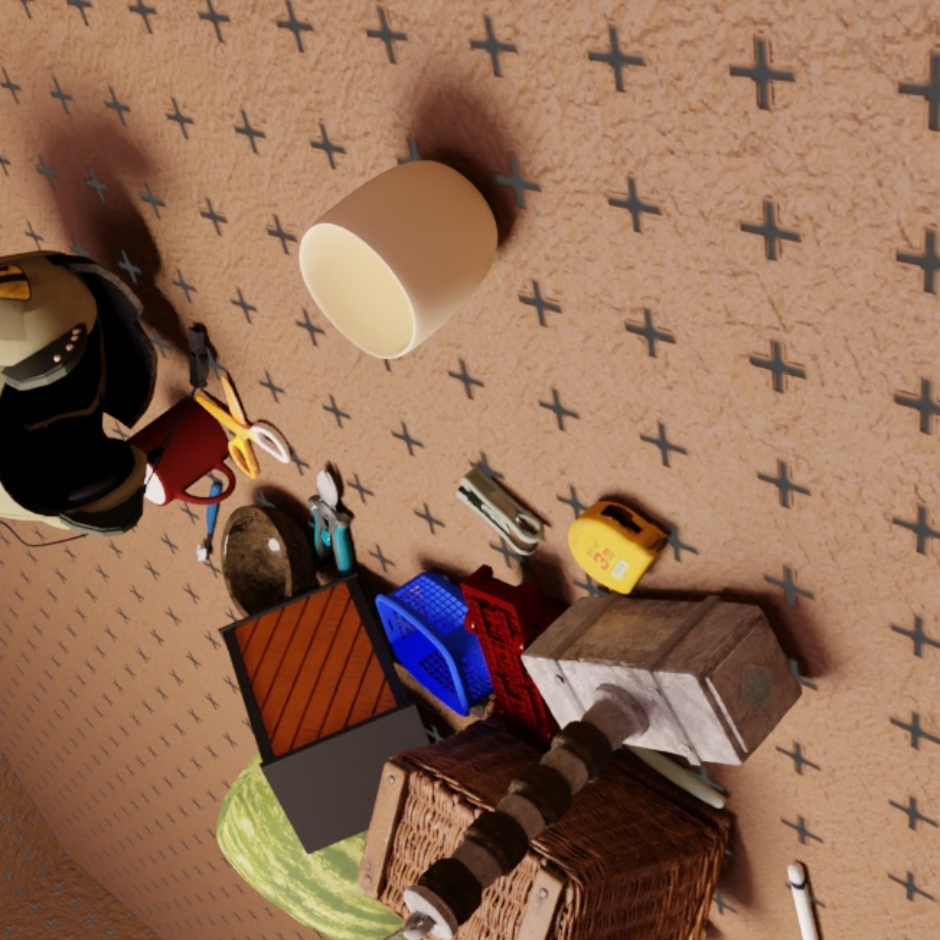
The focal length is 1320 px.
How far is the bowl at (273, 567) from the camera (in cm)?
128.9
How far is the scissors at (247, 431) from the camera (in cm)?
123.3
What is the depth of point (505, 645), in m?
1.016
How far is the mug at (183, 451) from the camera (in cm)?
128.8
